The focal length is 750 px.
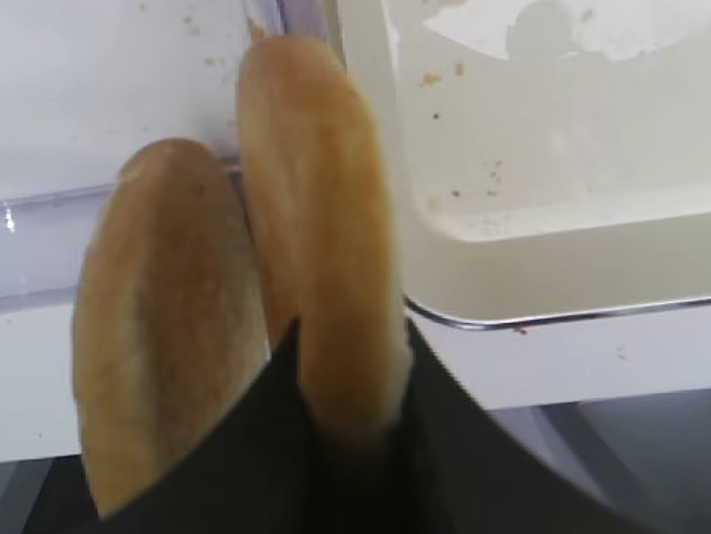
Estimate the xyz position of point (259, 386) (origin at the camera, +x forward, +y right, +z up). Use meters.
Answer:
(0.095, -0.012, -0.015)

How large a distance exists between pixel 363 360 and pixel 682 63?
0.132 metres

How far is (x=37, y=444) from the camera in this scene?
26.8cm

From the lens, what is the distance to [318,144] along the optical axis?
0.291 feet

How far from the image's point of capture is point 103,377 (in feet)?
0.409

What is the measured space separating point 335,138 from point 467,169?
11.2cm

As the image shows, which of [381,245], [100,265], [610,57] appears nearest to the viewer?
[381,245]

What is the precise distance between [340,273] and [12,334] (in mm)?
185

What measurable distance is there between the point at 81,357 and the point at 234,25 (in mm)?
89

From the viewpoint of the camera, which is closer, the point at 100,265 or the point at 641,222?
the point at 100,265

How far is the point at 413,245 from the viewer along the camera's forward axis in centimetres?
20.4

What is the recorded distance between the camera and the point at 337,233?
86mm

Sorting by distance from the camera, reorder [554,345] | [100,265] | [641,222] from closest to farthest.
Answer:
1. [100,265]
2. [641,222]
3. [554,345]

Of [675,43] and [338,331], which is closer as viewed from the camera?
[338,331]

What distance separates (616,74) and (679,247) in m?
0.051

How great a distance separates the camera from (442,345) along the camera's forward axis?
0.782 feet

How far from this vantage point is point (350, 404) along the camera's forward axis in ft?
0.294

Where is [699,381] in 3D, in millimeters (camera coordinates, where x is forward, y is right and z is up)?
(246, 110, -36)

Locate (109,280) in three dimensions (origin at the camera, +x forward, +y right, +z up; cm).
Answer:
(12.8, -4.2, -0.2)

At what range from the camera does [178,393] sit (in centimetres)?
13.4

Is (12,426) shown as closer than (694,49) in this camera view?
No

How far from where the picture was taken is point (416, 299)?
19.3 cm

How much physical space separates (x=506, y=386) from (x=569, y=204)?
0.073 m
